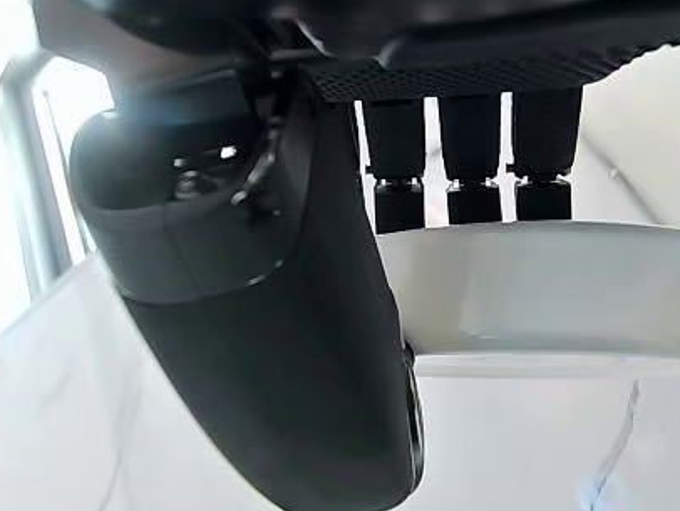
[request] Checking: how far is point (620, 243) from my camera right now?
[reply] 12.0 centimetres.
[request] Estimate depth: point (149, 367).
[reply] 80.9 centimetres.
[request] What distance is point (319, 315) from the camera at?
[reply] 6.4 centimetres.
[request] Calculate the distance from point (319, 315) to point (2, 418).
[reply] 98.3 centimetres.
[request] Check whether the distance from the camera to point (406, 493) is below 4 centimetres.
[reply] No.
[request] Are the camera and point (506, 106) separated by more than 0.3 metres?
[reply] No.
